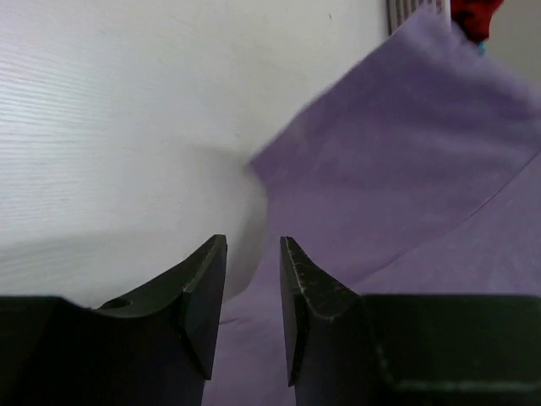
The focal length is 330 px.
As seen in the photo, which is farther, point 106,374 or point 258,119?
point 258,119

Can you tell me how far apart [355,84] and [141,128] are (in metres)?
0.162

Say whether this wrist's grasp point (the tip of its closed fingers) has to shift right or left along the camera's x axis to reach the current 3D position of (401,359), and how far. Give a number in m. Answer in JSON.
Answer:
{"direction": "right", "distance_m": 0.018}

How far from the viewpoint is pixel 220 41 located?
29.3 centimetres

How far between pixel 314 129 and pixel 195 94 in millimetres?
102

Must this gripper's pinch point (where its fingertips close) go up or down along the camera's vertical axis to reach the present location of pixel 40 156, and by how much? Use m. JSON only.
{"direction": "up", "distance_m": 0.046}

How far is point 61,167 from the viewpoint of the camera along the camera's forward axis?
0.648ft

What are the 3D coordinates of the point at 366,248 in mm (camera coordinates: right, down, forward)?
(88, 36, 285)

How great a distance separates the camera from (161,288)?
0.087m

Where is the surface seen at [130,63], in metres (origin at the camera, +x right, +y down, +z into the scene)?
(-0.094, -0.100, 0.231)

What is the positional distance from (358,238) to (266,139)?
13.4cm

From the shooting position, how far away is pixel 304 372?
0.064 meters

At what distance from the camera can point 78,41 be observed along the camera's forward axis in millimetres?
205

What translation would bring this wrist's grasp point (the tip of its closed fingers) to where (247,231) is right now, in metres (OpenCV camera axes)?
(-0.011, 0.007, 0.165)

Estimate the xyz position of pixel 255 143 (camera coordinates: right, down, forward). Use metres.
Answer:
(-0.008, -0.061, 0.324)

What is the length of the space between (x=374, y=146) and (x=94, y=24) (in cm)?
22.3

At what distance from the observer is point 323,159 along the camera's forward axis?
0.279m

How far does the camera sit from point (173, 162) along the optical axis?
255 mm

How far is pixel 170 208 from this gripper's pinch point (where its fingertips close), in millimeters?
124

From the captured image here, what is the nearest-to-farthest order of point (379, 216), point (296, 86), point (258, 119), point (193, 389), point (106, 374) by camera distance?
point (106, 374), point (193, 389), point (379, 216), point (258, 119), point (296, 86)

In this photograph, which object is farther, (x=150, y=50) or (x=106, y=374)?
(x=150, y=50)

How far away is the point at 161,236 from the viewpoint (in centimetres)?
24.6

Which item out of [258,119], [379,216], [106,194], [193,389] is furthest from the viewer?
[258,119]

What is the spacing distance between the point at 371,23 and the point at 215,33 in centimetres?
36.0

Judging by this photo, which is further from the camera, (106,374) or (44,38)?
(44,38)

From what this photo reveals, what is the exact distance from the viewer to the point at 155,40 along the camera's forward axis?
0.245m

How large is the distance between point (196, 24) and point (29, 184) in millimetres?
181
